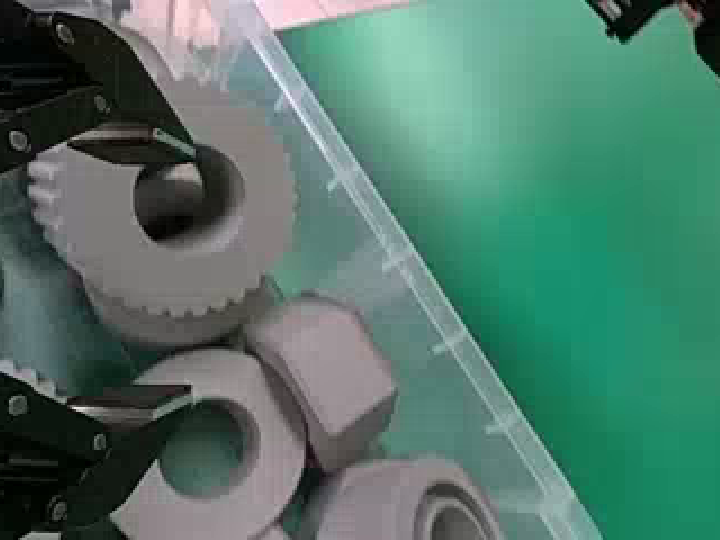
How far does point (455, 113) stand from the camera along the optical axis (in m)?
0.468

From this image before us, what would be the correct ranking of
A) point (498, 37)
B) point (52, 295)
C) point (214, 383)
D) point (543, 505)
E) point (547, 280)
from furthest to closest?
1. point (498, 37)
2. point (547, 280)
3. point (52, 295)
4. point (214, 383)
5. point (543, 505)

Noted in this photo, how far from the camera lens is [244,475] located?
0.869 feet

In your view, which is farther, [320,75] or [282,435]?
[320,75]

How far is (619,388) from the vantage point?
454 millimetres

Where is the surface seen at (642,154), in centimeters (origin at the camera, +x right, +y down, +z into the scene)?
(34.8, -14.3, 56.9)

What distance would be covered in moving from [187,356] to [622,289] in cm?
43.7

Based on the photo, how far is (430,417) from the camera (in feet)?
0.883

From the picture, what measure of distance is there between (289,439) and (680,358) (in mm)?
453

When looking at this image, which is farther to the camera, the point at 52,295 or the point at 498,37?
the point at 498,37

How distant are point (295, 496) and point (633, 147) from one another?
0.542 metres

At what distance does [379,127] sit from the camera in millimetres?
431

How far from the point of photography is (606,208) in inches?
20.36

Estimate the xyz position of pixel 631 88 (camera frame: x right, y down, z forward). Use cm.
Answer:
(35.0, -23.5, 59.7)

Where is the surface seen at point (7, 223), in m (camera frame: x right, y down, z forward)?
(-0.204, -0.027, 0.300)

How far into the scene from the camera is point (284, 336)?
257 mm

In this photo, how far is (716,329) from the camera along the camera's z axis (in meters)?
0.539

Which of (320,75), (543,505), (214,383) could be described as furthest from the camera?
(320,75)

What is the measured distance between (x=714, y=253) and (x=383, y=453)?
0.527 metres

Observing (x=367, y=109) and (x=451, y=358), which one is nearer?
(x=451, y=358)

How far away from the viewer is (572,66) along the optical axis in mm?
563

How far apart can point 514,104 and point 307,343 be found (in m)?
0.380

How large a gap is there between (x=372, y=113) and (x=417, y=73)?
0.245 feet
